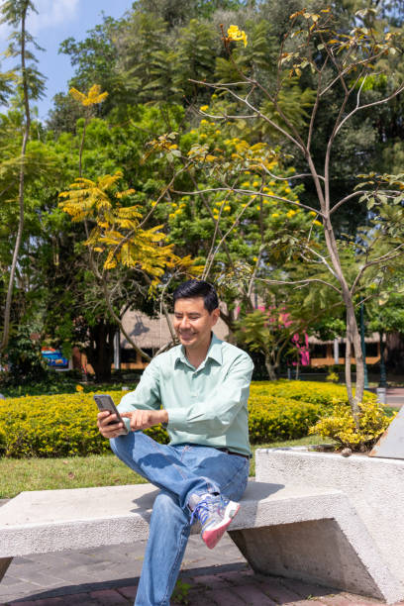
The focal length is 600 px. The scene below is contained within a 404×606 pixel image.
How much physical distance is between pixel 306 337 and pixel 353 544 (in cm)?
1249

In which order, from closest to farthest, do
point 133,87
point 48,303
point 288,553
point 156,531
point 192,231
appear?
point 156,531, point 288,553, point 133,87, point 192,231, point 48,303

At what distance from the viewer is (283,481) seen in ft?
12.5

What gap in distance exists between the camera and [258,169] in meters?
8.95

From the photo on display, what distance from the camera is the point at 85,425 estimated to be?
733 cm

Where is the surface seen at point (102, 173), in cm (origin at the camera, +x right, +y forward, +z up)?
(-259, 1556, 336)

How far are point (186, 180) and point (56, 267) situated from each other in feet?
15.4

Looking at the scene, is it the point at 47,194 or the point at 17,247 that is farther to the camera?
the point at 47,194

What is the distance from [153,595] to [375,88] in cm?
2156

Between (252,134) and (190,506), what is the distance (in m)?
10.1

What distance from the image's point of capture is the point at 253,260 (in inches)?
550

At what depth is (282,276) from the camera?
1235 cm

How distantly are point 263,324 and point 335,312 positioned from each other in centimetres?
154

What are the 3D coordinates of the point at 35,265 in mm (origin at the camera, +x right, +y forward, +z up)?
(-4892, 17547, 1089)

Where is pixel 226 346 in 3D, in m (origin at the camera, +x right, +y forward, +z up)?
(0.13, 3.31, -0.24)

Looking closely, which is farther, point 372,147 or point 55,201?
point 372,147

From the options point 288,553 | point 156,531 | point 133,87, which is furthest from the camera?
point 133,87

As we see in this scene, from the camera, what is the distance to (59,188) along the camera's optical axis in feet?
52.6

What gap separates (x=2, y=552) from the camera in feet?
8.55

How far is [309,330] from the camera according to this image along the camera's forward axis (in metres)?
15.8

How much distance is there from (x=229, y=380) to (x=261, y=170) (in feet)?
20.8

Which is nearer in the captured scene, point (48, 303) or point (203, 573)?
point (203, 573)

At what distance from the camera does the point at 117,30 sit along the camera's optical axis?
23.1m
